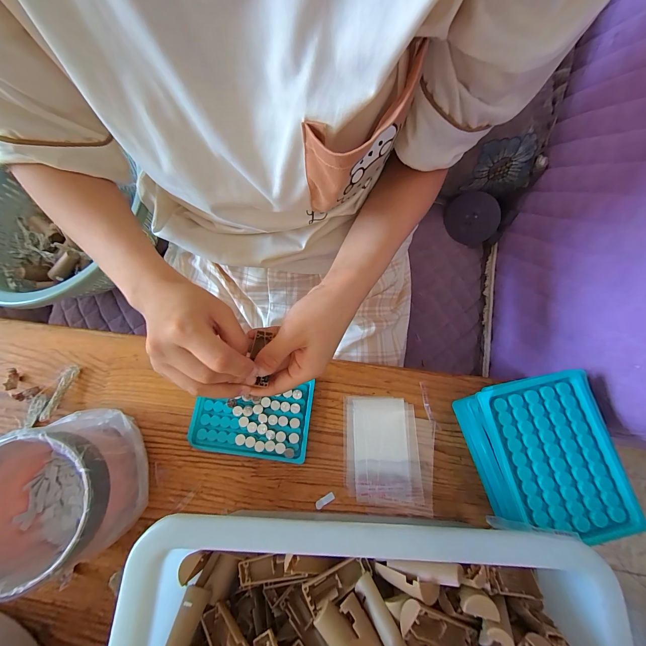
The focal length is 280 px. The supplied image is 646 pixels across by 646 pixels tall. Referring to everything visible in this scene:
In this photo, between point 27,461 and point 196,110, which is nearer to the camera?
point 196,110

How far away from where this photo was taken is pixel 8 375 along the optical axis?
12.96 inches

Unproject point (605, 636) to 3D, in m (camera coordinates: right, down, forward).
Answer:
(0.173, 0.192, 0.174)

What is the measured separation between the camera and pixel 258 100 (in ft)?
0.595

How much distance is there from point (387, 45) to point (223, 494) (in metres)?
0.389

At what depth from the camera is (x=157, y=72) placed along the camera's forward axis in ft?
0.556

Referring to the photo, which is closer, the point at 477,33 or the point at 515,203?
the point at 477,33

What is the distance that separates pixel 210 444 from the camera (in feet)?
1.040

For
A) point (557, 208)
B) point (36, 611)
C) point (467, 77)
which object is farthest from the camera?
point (557, 208)

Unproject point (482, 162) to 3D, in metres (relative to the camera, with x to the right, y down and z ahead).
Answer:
(0.230, -0.231, 0.409)

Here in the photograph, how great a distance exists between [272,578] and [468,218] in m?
0.524

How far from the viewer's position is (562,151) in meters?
0.388

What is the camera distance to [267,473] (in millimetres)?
312

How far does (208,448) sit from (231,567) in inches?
4.61

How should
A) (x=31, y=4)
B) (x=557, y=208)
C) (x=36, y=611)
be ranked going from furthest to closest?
(x=557, y=208), (x=36, y=611), (x=31, y=4)

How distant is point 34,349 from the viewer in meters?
0.347

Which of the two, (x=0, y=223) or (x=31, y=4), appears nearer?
(x=31, y=4)

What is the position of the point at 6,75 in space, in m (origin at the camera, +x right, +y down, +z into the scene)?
(-0.199, -0.155, 0.178)

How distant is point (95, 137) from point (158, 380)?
250mm

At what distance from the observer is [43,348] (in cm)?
34.8

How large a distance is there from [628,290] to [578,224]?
0.348ft

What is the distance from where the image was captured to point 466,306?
46.5 cm

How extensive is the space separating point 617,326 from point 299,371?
0.995 ft
